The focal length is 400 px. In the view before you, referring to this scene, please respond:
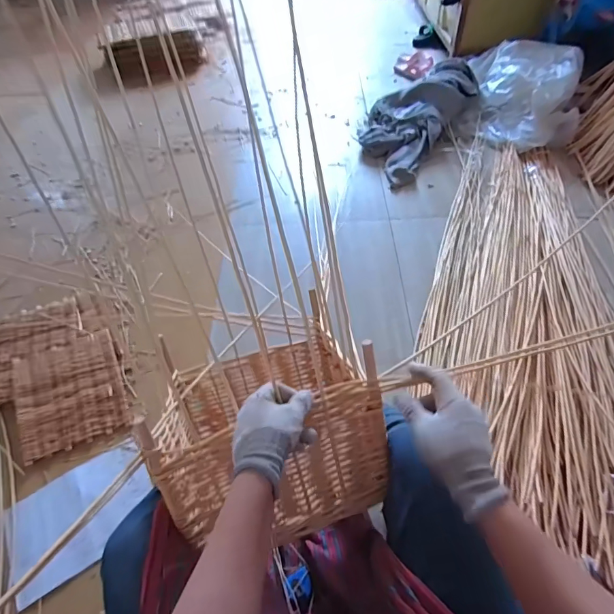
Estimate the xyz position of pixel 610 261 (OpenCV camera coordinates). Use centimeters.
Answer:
(95.2, -14.2, 125.2)

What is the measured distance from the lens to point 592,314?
1.106 meters

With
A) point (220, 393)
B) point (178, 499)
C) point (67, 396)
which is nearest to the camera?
point (178, 499)

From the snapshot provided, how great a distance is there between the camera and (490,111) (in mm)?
1699

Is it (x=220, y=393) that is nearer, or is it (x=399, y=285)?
(x=220, y=393)

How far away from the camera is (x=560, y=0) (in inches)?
66.83

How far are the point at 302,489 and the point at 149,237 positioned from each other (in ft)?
3.782

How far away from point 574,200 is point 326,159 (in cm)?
93.4

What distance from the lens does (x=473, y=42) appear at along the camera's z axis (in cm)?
189.3

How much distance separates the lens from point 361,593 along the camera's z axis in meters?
0.545

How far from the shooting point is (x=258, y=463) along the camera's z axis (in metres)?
0.408

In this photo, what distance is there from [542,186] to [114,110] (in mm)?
1973

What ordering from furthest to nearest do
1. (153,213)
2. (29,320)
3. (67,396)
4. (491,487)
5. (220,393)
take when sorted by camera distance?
(153,213) → (29,320) → (67,396) → (220,393) → (491,487)

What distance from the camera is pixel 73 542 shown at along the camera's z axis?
0.846 m

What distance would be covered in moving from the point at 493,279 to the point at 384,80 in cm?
137.5

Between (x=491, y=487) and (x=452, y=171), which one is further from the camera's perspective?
(x=452, y=171)

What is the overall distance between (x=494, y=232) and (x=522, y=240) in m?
0.088

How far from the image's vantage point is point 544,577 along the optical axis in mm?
371

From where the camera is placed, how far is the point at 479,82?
1760 mm

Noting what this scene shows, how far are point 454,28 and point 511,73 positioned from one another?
0.539 meters

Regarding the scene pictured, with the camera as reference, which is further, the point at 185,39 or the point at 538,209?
the point at 185,39

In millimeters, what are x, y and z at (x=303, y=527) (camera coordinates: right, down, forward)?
(-4, 321, 583)

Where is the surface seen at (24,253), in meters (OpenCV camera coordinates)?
(-0.989, -0.187, 1.401)
